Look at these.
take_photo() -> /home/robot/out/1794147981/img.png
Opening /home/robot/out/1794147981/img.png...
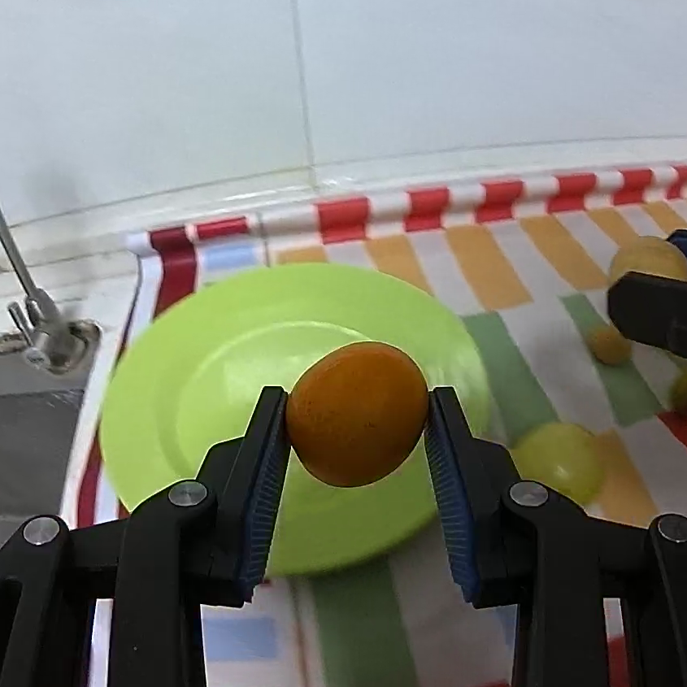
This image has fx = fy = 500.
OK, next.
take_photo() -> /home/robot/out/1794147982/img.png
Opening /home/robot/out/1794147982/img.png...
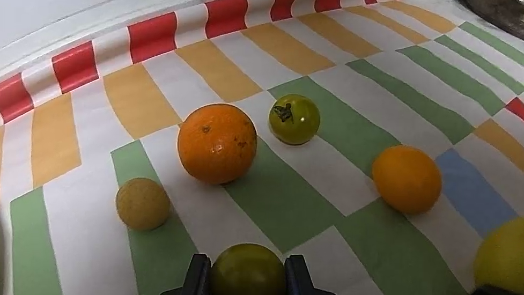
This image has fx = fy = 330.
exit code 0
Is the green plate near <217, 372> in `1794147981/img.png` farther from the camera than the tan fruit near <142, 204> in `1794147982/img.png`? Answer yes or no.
Yes.

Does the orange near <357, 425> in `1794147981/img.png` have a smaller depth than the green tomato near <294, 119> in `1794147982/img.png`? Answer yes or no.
Yes.

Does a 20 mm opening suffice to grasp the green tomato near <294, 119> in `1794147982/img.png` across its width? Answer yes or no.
No.

